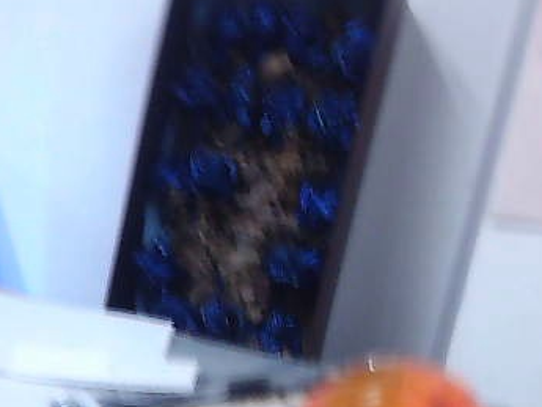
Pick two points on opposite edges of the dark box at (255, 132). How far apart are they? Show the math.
Real span ≈ 21.5 cm
Endpoints: (148, 109), (364, 156)
Span in the image = √((364 - 148)² + (156 - 109)²) = 221 px
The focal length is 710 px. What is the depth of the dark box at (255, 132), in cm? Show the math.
Distance = focal length · real span / span in the image = 710 · 21.5 / 221 = 69.1 cm
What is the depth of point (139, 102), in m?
0.82
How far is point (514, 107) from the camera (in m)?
0.55
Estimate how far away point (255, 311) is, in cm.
67.8
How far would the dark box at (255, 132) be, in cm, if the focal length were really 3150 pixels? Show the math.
Distance = focal length · real span / span in the image = 3150 · 21.5 / 221 = 306.4 cm
